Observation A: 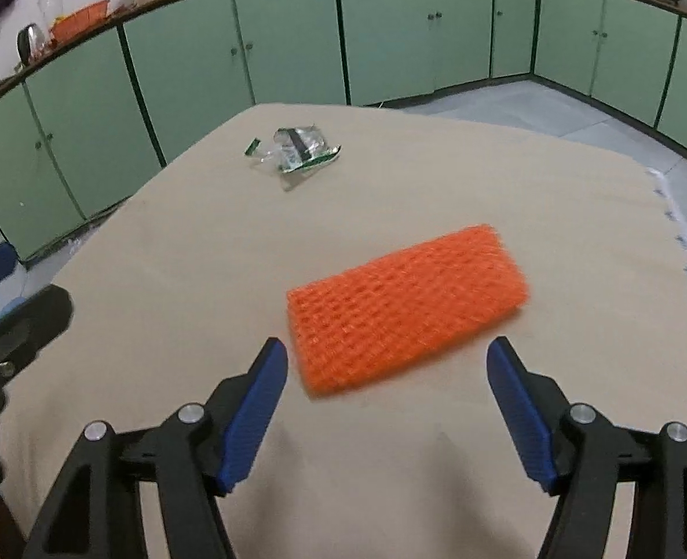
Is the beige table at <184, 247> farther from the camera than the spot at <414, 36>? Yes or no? No
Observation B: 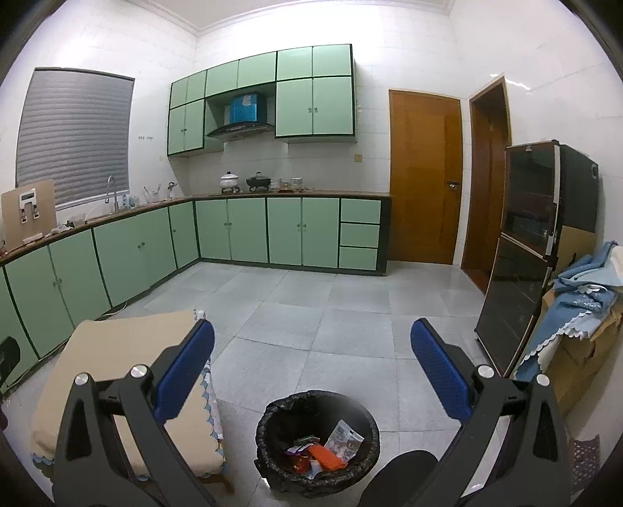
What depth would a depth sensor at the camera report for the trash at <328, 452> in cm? 58.0 centimeters
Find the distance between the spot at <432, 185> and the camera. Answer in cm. 235.5 centimeters
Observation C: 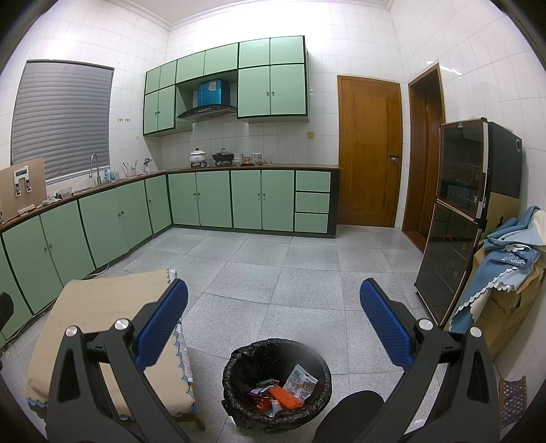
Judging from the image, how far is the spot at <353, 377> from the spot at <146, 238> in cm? 238.8 centimeters
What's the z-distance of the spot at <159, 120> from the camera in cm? 228.2 centimeters
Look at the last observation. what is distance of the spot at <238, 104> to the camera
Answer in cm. 206.0 centimeters
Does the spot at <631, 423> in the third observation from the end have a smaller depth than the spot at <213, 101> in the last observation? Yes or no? Yes
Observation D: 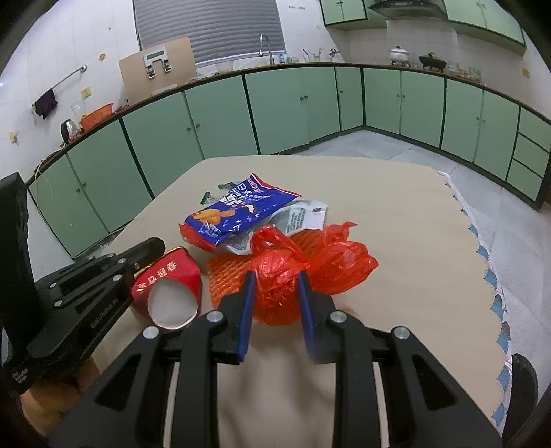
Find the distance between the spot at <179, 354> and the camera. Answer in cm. 6.2 centimeters
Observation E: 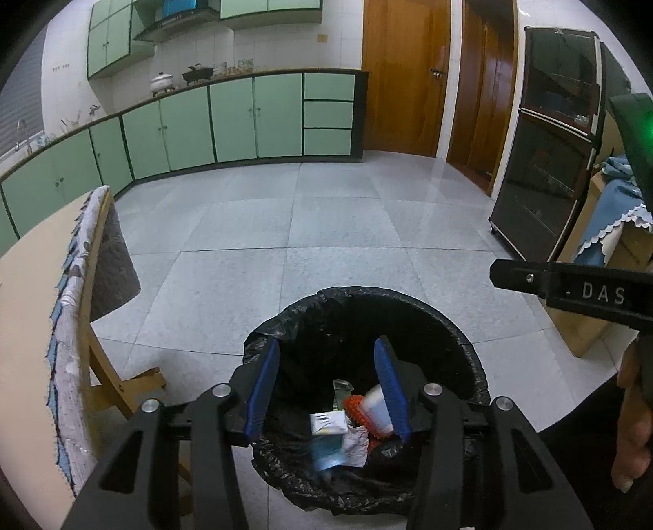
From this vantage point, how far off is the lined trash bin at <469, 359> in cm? 30.7 centimeters
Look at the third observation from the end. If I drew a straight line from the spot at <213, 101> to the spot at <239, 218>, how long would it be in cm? 152.7 centimeters
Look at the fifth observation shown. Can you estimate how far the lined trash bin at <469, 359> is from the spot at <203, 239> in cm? 109.6 centimeters
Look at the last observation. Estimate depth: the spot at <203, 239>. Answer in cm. 103.1 centimeters
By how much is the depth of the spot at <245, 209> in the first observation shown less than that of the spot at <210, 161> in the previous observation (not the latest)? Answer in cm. 18.9 centimeters
